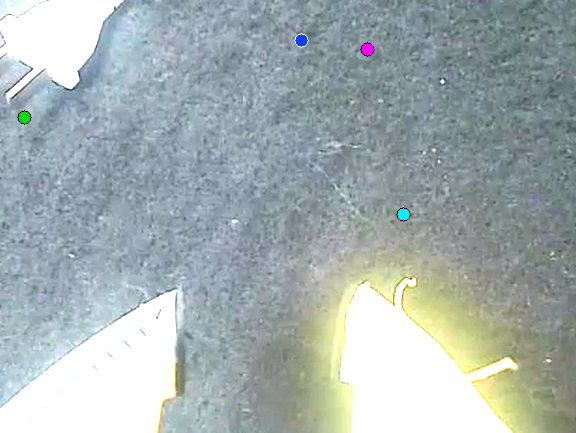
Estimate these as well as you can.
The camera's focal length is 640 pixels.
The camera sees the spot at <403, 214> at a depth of 16 centimeters.
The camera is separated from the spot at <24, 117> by 17 centimeters.
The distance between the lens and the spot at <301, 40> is 18 centimeters.
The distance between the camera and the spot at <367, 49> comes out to 18 centimeters.
